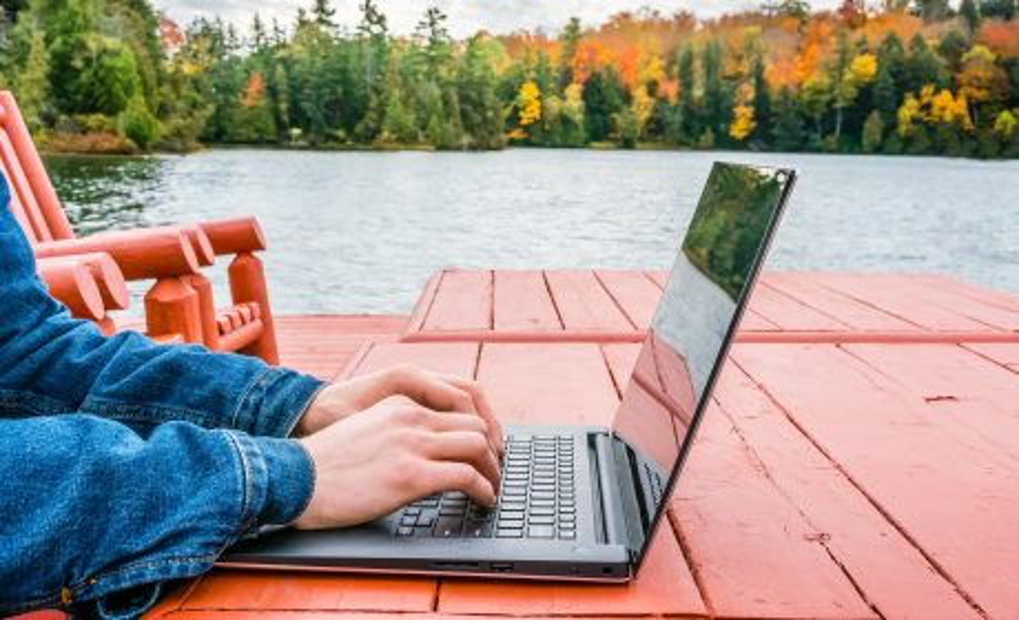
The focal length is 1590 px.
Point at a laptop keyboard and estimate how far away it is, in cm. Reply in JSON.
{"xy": [517, 501], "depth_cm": 91.8}
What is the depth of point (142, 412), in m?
0.993
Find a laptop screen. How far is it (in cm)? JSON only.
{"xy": [698, 319], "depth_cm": 93.8}
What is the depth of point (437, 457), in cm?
87.9
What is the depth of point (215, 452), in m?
0.827
